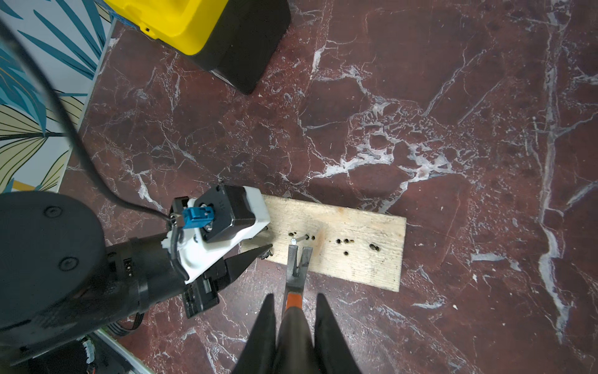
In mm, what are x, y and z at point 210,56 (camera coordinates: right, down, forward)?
(-93, -133, 235)

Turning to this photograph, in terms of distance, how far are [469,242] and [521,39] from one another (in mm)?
243

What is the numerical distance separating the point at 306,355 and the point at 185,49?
0.264 m

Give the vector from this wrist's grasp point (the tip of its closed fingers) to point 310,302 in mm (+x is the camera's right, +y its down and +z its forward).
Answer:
(23, 105, 202)

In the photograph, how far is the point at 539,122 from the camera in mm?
248

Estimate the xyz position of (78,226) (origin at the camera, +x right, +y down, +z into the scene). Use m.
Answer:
(-0.113, 0.021, 0.111)

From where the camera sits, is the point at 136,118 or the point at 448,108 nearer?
the point at 448,108

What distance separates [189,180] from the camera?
368mm

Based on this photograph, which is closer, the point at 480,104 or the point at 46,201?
the point at 46,201

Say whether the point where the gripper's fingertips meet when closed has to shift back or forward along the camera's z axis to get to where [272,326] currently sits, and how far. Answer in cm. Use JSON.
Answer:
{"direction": "back", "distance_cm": 2.9}

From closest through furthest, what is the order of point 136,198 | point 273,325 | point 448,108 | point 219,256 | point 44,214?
1. point 273,325
2. point 44,214
3. point 219,256
4. point 448,108
5. point 136,198

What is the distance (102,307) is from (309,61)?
35.6 cm

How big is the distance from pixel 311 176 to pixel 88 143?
1.583 feet

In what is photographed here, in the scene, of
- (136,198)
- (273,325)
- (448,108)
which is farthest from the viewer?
(136,198)

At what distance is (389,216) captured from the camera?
0.245 metres

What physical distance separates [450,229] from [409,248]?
53 millimetres

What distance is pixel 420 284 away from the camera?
265 millimetres

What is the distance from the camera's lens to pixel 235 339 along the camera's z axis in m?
0.320

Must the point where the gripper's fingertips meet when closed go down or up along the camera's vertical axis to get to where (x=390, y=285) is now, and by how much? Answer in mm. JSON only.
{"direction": "down", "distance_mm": 57}

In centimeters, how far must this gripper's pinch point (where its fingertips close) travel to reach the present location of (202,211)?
10.6

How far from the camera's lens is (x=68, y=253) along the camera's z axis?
0.103 metres

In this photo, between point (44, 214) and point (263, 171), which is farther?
point (263, 171)

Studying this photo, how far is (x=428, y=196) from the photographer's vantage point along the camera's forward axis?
0.889 feet

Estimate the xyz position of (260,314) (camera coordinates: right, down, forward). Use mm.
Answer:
(-11, 41, 70)

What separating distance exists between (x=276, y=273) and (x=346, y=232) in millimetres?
128

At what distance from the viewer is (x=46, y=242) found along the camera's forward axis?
0.101m

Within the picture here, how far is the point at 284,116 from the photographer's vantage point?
1.090ft
